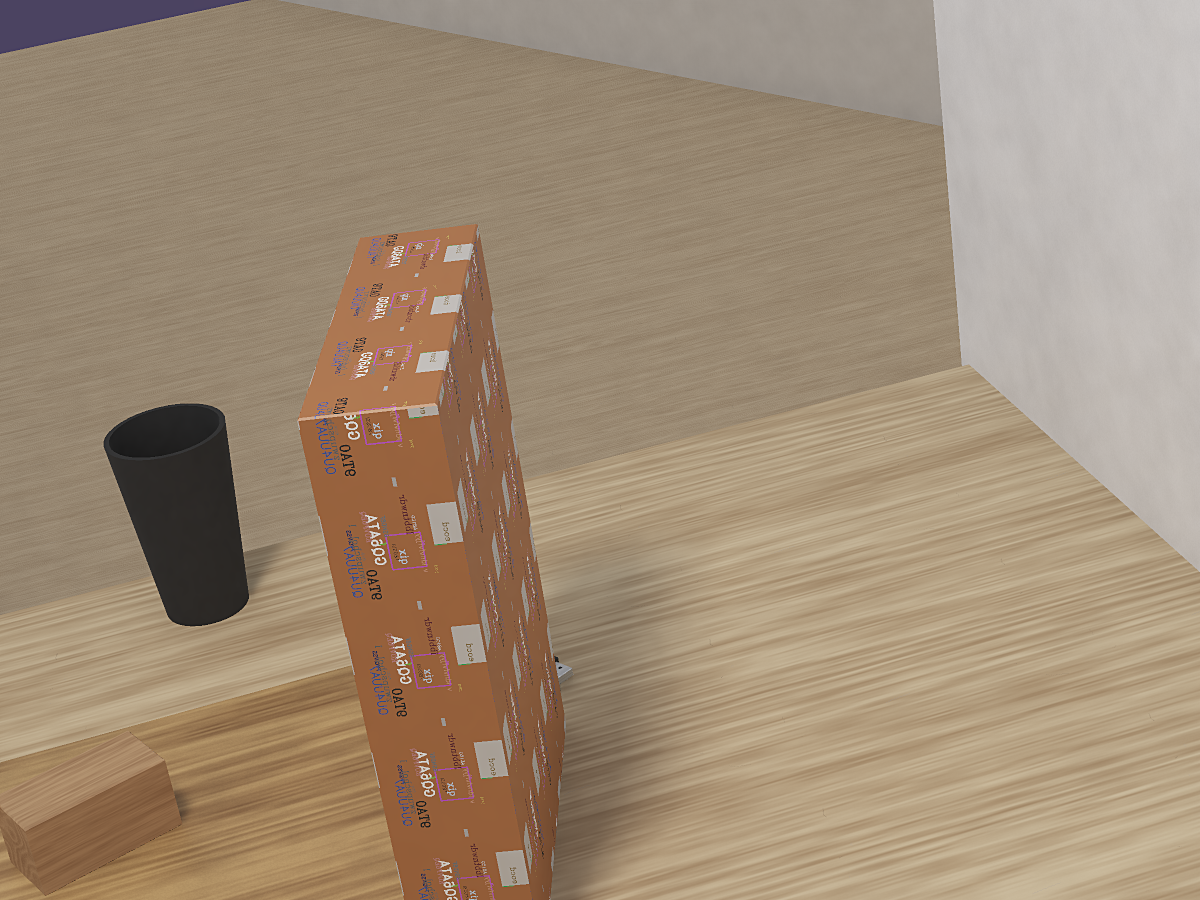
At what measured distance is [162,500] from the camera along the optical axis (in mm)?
1265

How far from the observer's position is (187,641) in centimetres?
129.7

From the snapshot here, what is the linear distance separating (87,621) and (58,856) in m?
0.255

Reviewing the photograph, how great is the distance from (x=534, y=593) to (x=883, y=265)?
2529 mm

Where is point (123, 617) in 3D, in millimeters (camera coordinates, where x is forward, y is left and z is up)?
(1331, 271, -95)

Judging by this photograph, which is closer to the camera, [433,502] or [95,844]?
[433,502]

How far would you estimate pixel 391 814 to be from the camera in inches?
38.32

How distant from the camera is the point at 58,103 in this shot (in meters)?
4.935

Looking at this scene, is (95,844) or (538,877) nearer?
(538,877)

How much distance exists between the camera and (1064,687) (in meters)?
1.137

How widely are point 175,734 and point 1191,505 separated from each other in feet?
1.761

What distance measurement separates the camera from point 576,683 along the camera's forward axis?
120.2 centimetres

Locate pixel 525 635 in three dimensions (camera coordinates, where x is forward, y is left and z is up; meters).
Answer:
(1.057, 0.034, -0.084)

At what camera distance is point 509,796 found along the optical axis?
96.7 centimetres

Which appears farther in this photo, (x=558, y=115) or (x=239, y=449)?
(x=558, y=115)

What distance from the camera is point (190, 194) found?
4.303m

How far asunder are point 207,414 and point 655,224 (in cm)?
258.7
